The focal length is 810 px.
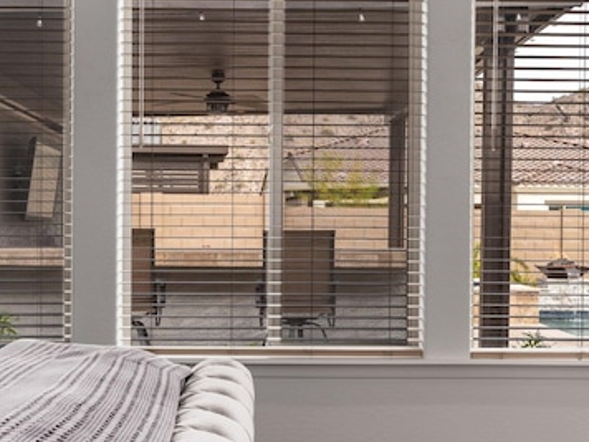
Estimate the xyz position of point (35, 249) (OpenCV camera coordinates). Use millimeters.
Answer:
(-1050, 114, 3264)

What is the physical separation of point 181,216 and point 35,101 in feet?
2.44

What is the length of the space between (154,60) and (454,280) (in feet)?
4.92

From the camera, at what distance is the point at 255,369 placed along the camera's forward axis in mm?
3249

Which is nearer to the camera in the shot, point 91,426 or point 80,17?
point 91,426

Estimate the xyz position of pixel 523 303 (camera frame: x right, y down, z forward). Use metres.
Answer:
(0.93, 0.34, 3.34)

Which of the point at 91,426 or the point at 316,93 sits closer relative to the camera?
the point at 91,426

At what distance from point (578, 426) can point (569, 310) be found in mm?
459

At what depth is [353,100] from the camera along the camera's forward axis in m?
3.30

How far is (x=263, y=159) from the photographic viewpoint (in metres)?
3.32

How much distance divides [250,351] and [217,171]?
2.45 feet

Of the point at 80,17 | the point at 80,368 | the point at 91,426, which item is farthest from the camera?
the point at 80,17

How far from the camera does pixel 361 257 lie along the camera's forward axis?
3.31 m

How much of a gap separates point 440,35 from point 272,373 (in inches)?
59.3

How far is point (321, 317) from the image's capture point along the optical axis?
10.9 ft

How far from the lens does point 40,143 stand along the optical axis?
3.25m

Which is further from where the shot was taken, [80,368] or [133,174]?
[133,174]

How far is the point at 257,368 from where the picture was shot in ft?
10.6

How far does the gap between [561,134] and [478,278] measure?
68 centimetres

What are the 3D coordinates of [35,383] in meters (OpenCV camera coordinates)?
(-0.54, 0.34, 1.68)

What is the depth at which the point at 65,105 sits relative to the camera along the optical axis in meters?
3.24

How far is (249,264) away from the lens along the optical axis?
333cm

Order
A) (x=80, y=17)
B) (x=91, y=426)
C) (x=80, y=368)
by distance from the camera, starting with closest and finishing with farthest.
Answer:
1. (x=91, y=426)
2. (x=80, y=368)
3. (x=80, y=17)
